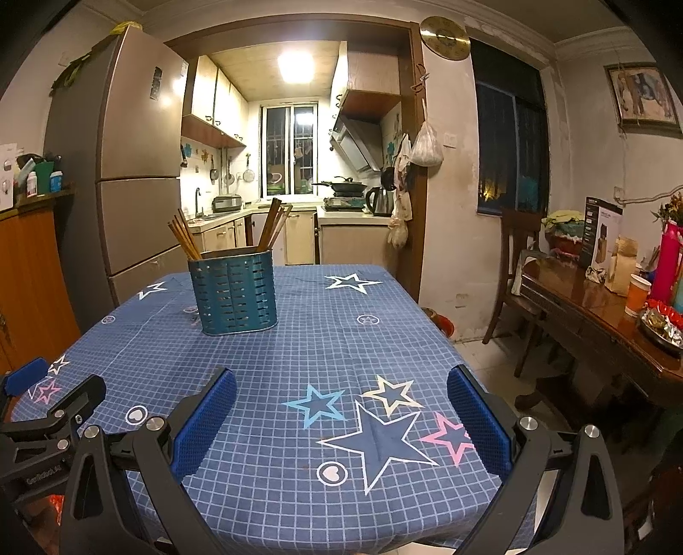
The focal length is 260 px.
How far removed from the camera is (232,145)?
9.123 ft

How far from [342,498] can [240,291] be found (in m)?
0.35

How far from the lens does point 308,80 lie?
7.476 ft

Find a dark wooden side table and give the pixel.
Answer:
(598, 308)

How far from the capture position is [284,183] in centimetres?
334.6

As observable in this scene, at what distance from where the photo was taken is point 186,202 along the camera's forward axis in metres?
2.17

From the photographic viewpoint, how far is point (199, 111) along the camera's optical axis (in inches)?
58.50

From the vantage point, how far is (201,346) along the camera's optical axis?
398 millimetres

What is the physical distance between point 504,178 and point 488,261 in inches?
23.53

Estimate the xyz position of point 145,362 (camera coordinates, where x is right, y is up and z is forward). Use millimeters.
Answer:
(-325, -118, 340)

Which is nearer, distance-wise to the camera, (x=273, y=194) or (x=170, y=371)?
(x=170, y=371)

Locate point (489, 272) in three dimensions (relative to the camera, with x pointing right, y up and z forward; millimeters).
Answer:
(992, 125, 1547)

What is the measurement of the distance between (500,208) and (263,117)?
10.306 feet

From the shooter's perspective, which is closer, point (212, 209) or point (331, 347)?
point (331, 347)

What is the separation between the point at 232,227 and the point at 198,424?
243.4 cm

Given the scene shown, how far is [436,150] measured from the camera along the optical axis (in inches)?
47.36

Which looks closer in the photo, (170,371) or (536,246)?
(170,371)

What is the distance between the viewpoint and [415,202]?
4.577 feet

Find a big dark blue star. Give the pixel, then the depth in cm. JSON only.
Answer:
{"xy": [380, 444], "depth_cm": 23.2}
